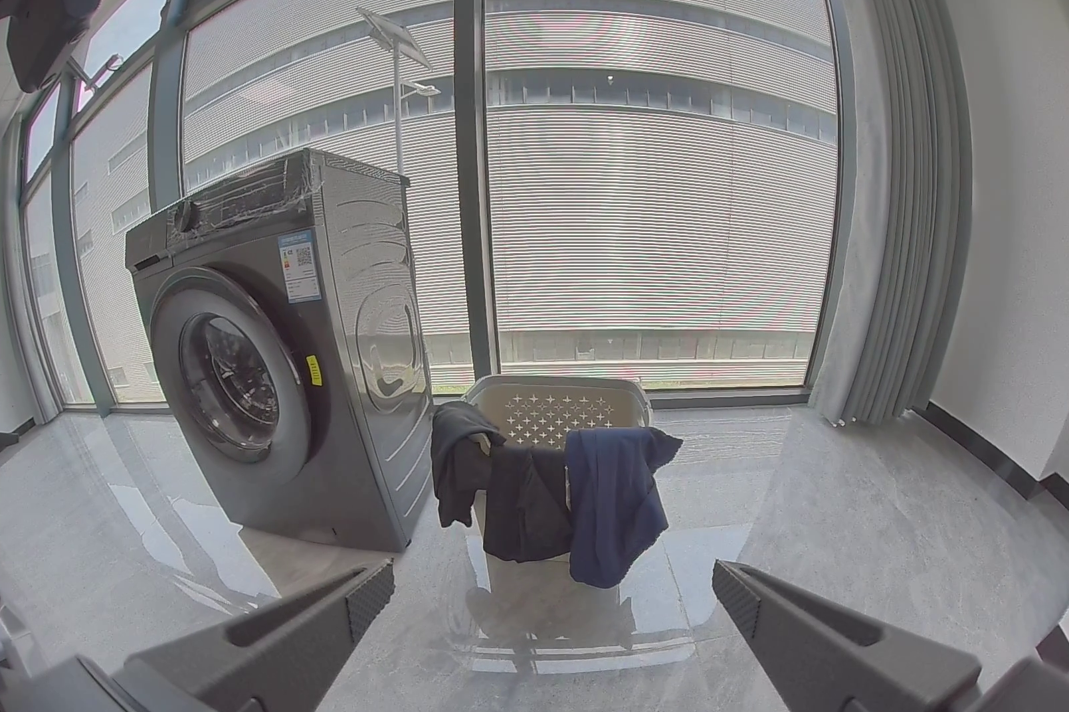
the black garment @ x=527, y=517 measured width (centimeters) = 14.9
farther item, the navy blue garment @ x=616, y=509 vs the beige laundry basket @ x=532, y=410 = beige laundry basket
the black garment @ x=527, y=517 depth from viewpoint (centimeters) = 58.5
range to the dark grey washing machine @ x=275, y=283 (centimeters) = 46.9
